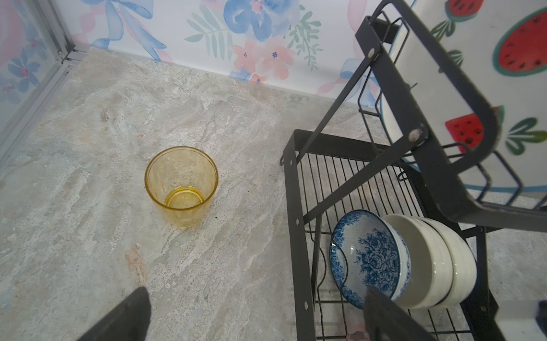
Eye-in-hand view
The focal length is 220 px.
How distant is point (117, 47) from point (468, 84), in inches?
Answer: 23.6 in.
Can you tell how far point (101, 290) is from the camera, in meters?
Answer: 0.244 m.
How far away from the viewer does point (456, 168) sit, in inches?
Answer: 5.2 in.
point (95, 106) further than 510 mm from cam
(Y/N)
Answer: N.
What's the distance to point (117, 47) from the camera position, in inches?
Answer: 18.1 in.
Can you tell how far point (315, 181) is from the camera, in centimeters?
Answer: 42.7 cm.
